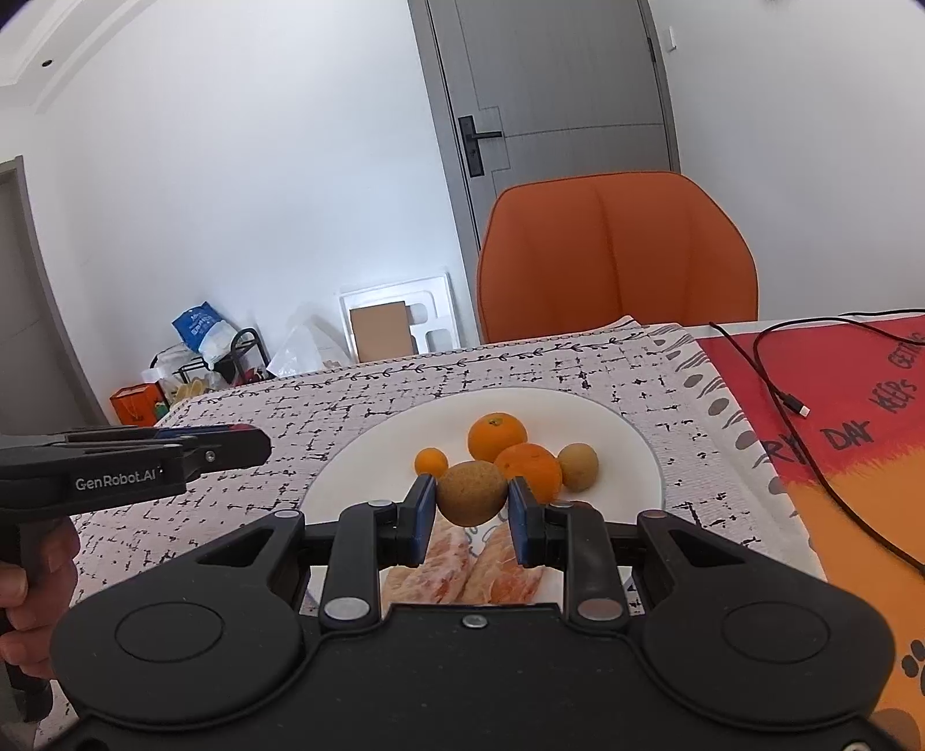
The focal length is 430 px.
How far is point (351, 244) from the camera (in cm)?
162.8
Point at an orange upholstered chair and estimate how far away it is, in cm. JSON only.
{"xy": [619, 255], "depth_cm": 68.5}
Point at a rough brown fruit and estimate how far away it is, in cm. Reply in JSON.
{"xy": [472, 493], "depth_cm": 12.7}
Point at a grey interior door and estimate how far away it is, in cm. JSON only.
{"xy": [555, 87], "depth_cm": 127.8}
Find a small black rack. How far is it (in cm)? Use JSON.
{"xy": [243, 353], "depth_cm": 172.6}
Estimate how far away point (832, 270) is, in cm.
66.4
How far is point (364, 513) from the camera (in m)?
0.092
